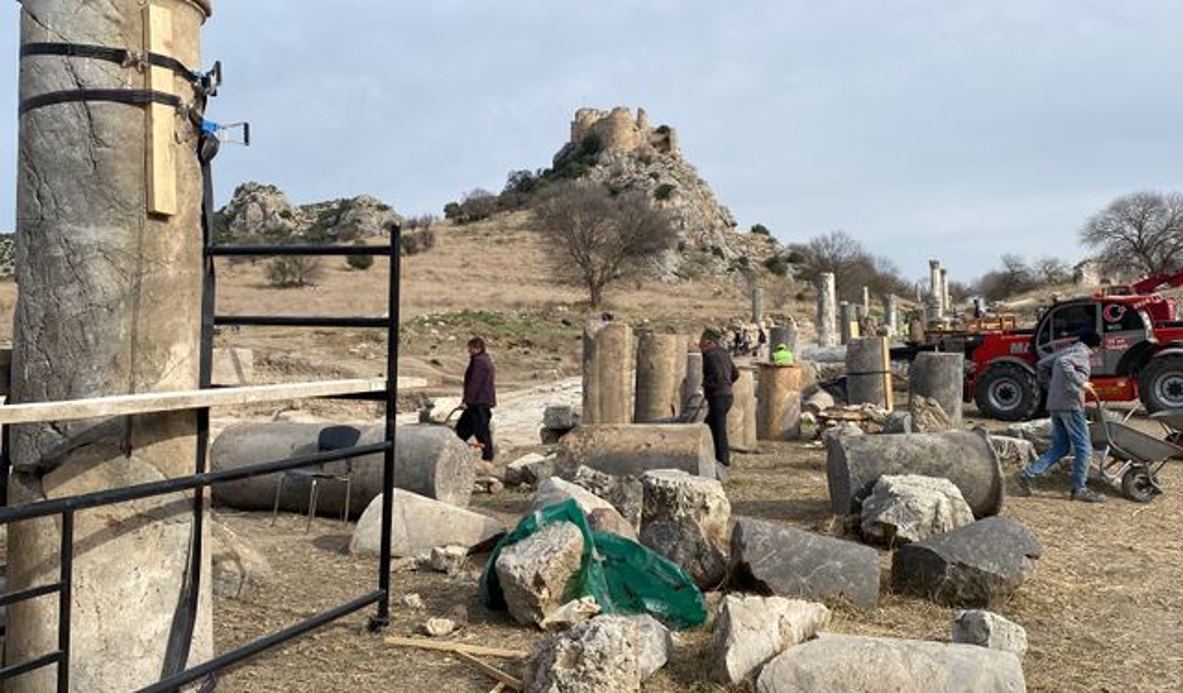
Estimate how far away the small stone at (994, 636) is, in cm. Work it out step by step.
Opposite edges: (952, 622), (1028, 639)
Real size ≈ 36.9 cm
Apparent size = √((1028 − 952)² + (639 − 622)²) = 78 px
Focal length ≈ 1060 px
Distance from the camera = focal length × real size / apparent size = 1060 × 36.9 / 78 = 501.5 cm
